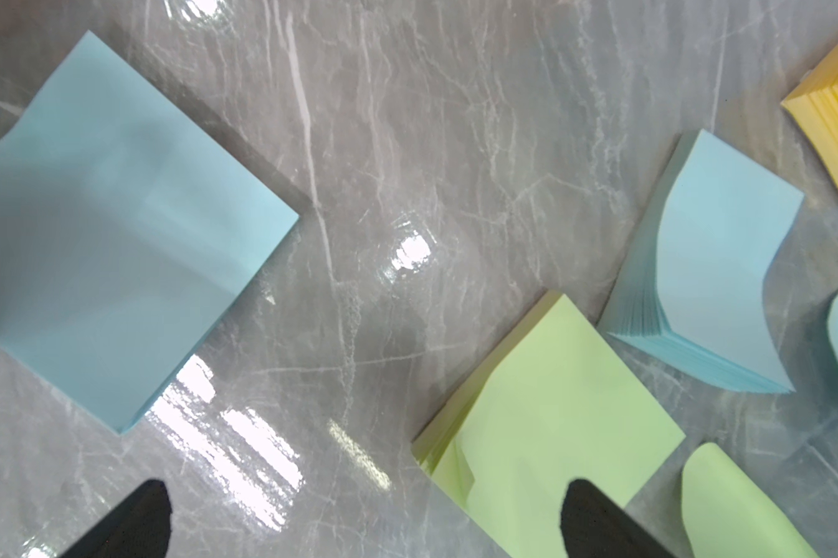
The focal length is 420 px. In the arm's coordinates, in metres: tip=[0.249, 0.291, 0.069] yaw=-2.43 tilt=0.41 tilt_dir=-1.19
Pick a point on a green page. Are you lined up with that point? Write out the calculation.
Green page: at (556, 418)
Spot straight below the gripper: (347, 401)
Offset right in the image ~ 0.076 m
Offset up in the image ~ -0.006 m
Image right, in the arm's axes = (cos(yaw), sin(yaw)) = (cos(-2.43), sin(-2.43)) = (-0.757, -0.653)
Image up, in the arm's axes = (-sin(yaw), cos(yaw)) = (0.653, -0.757)
Move = offset right * image right + offset up * image up = 0.076 * (-0.757, -0.653) + (-0.006) * (0.653, -0.757) = (-0.061, -0.045) m
Target = tip + move = (0.249, 0.291) + (-0.061, -0.045) = (0.188, 0.246) m
Distance to move = sqrt((-0.061)**2 + (-0.045)**2) = 0.076 m
Lined up (within 0.02 m)? 0.076 >= 0.02, so no
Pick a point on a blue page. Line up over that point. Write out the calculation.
Blue page: at (90, 239)
Spot straight below the gripper: (347, 401)
Offset right in the image ~ -0.076 m
Offset up in the image ~ 0.055 m
Image right, in the arm's axes = (cos(yaw), sin(yaw)) = (cos(-2.43), sin(-2.43)) = (-0.757, -0.653)
Image up, in the arm's axes = (-sin(yaw), cos(yaw)) = (0.653, -0.757)
Move = offset right * image right + offset up * image up = -0.076 * (-0.757, -0.653) + 0.055 * (0.653, -0.757) = (0.093, 0.008) m
Target = tip + move = (0.249, 0.291) + (0.093, 0.008) = (0.342, 0.299) m
Distance to move = sqrt(0.093**2 + 0.008**2) = 0.093 m
Lined up before moving (within 0.02 m)? 0.093 >= 0.02, so no
